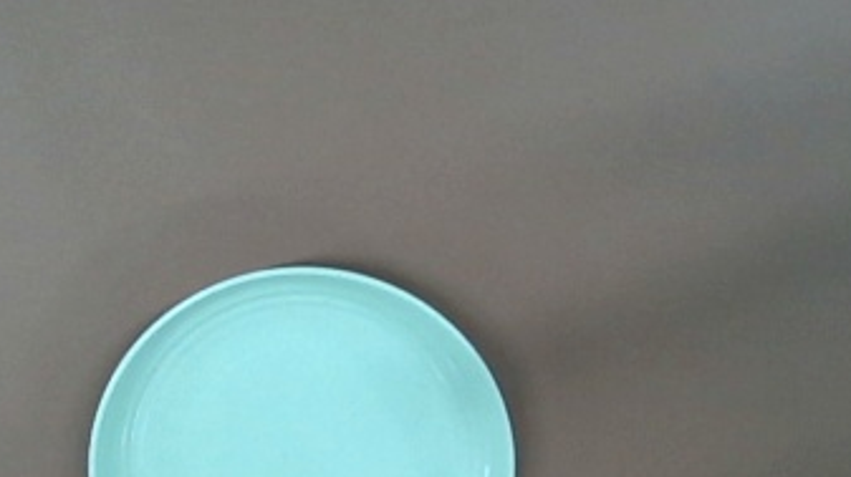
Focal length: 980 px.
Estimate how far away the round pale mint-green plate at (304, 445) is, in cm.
45.5
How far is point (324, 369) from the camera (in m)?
0.46
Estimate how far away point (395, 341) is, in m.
0.46
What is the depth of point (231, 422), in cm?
46.9
